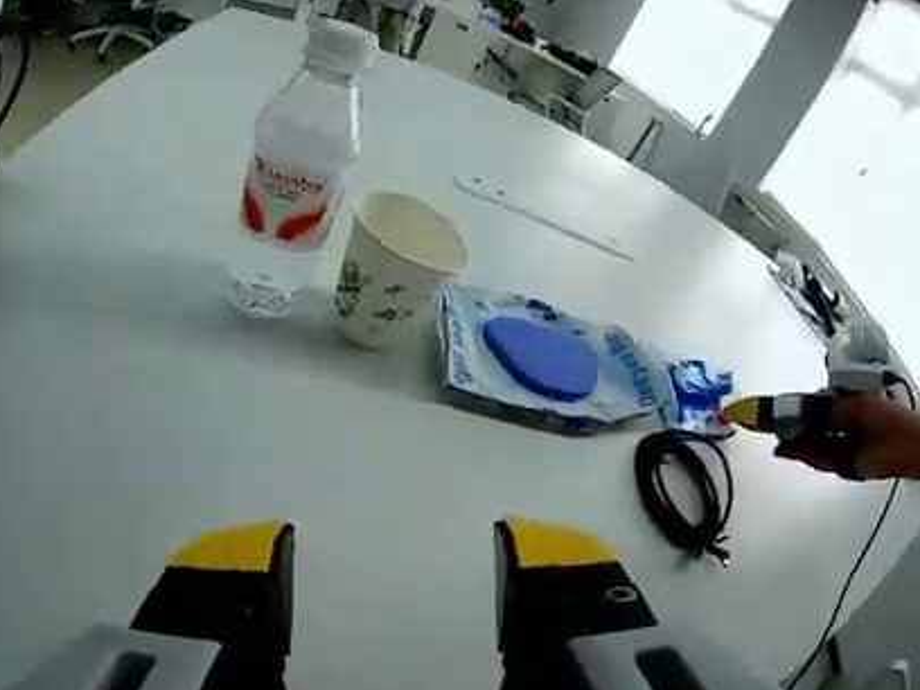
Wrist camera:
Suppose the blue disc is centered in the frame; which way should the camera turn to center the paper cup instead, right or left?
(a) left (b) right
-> a
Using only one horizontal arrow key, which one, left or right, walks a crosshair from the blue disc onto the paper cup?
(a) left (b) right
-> a
